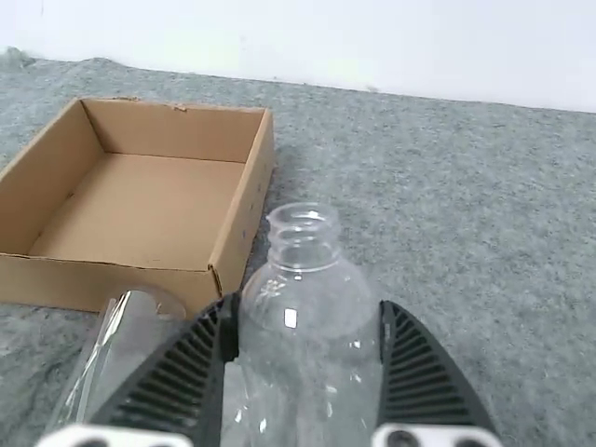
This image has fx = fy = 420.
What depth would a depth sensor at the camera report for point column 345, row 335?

approx. 12.5cm

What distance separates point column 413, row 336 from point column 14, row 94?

approx. 48.8cm

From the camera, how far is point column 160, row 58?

approx. 46.4cm

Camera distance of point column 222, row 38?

approx. 43.5cm

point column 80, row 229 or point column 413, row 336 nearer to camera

point column 413, row 336

